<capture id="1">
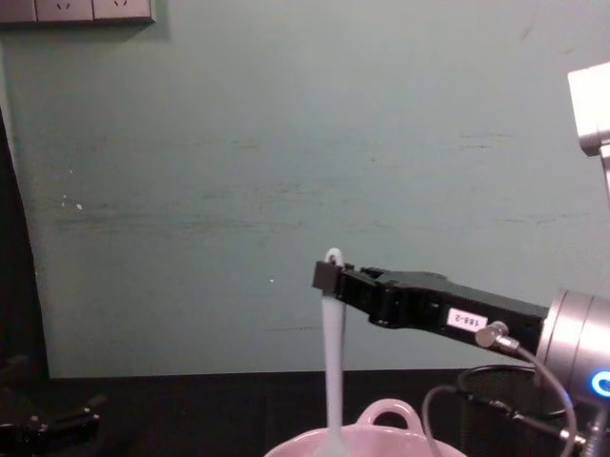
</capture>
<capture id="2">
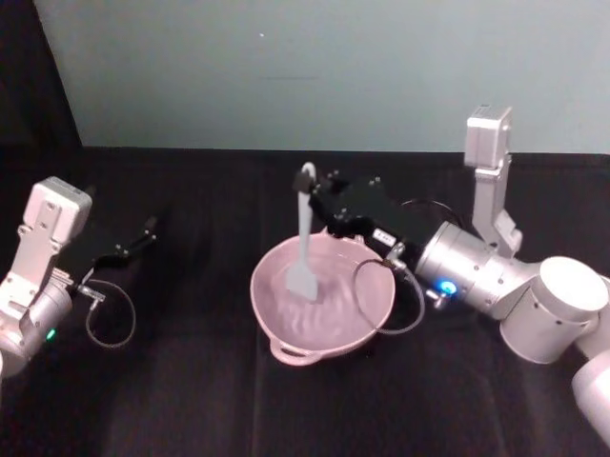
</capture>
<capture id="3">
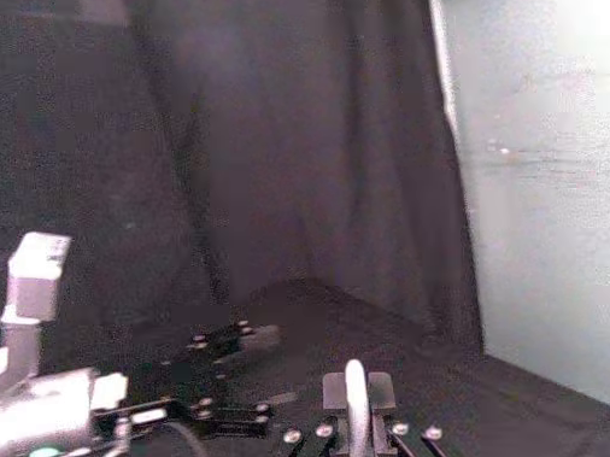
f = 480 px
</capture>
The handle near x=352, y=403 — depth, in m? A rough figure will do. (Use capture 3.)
Approximately 0.14 m
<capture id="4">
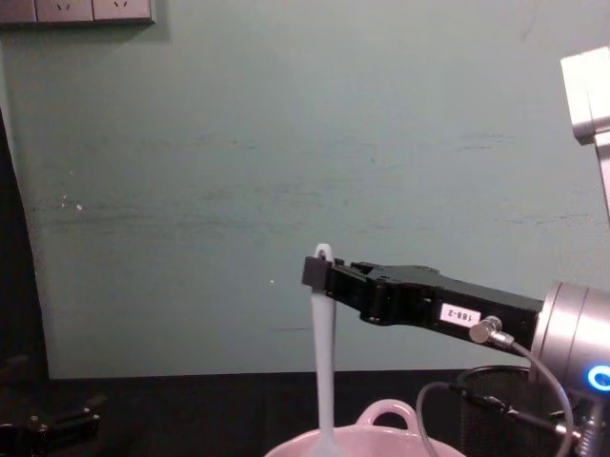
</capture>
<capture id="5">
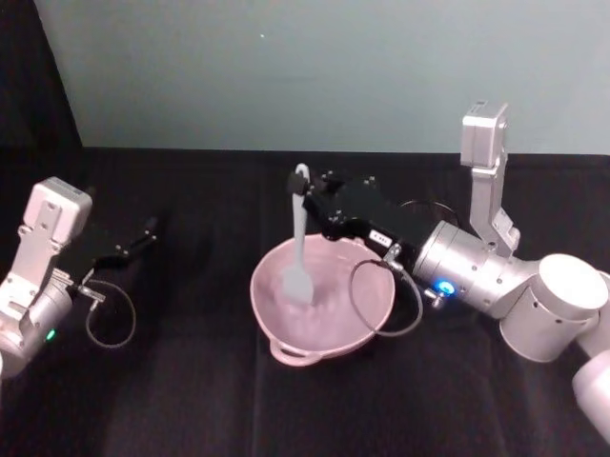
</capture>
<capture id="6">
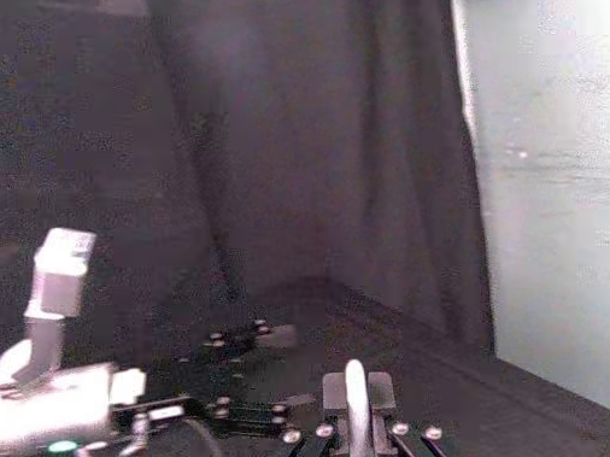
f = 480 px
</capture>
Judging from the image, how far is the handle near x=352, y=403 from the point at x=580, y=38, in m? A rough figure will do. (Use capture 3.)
Approximately 0.66 m
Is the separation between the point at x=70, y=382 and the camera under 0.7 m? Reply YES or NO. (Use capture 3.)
YES
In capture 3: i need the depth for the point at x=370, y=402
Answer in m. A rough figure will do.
Approximately 0.14 m
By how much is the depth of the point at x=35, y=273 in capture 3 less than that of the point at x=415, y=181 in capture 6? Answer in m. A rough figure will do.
0.57 m
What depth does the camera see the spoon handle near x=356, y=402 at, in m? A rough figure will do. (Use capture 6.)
Approximately 0.14 m
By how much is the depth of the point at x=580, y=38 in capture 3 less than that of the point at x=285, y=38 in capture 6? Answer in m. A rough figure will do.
0.13 m
